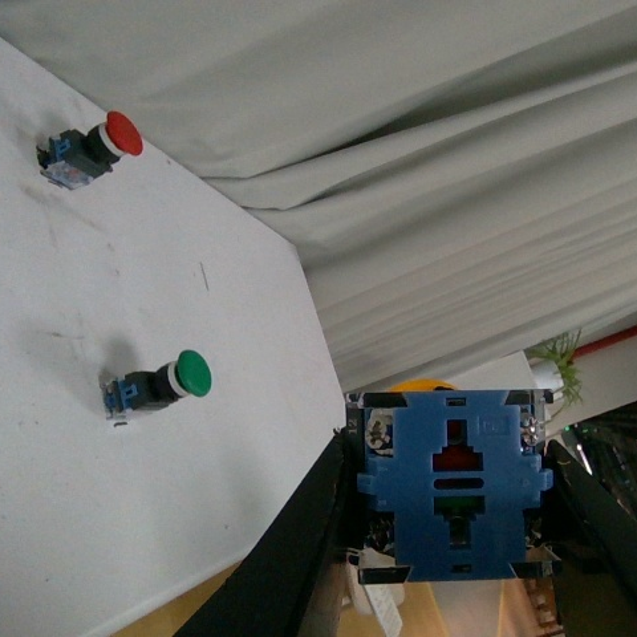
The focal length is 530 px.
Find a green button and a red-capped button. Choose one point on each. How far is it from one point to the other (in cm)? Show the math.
Green button: at (193, 368), depth ≈ 40.2 cm
Red-capped button: at (121, 132), depth ≈ 43.1 cm
Difference across the image ≈ 20.4 cm
Depth difference = 43.1 - 40.2 = 2.9 cm
Straight-line distance = sqrt(difference across the image^2 + depth difference^2) = sqrt(20.4^2 + 2.9^2) = 20.6 cm
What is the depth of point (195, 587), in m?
0.426
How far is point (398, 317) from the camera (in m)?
1.238
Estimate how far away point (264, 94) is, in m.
0.579
